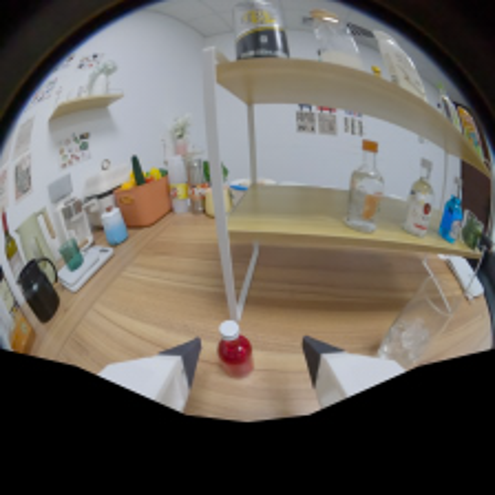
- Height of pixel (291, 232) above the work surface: 15.7 centimetres
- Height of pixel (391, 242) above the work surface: 15.6 centimetres
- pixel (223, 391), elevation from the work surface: 0.0 centimetres
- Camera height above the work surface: 24.4 centimetres
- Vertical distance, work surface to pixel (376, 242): 15.4 centimetres
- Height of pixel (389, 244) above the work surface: 15.3 centimetres
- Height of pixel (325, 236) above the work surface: 15.6 centimetres
